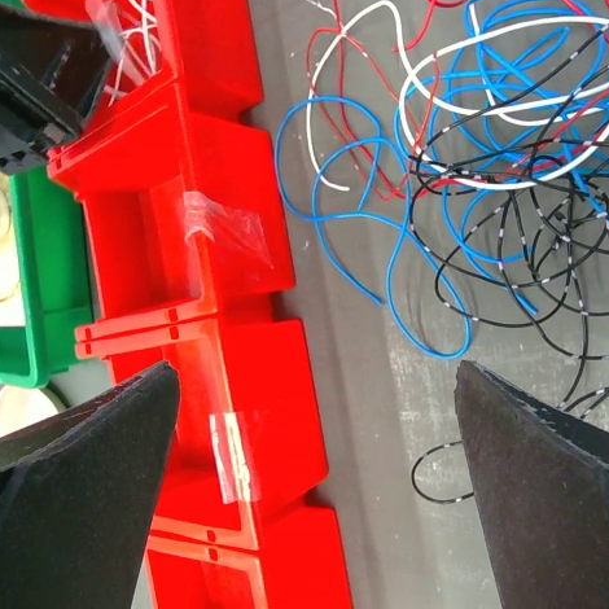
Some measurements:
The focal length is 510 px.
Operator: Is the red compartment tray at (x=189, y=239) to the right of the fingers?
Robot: no
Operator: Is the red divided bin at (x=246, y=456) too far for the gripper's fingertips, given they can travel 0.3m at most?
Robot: no
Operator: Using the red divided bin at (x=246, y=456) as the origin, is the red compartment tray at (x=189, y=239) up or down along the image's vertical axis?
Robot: up
